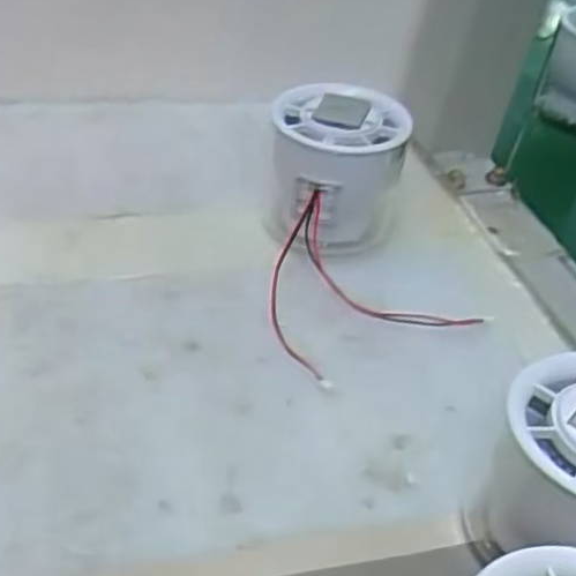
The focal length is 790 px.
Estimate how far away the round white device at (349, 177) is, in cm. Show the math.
Edge pixels: (340, 84), (340, 252)
Real size ≈ 7.3 cm
Size in pixels = 252 - 84 = 168 px
Distance = focal length * real size / size in pixels = 790 * 7.3 / 168 = 34.3 cm
